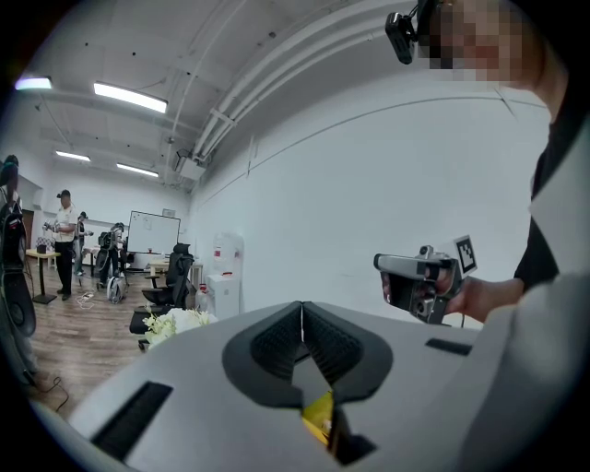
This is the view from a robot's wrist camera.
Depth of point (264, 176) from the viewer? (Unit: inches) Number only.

55.6

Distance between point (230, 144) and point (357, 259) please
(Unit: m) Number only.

3.094

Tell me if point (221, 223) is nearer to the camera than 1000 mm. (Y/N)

N

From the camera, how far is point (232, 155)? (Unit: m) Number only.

2.200

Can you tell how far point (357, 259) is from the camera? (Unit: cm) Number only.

74.2

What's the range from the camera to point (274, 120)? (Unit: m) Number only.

1.520

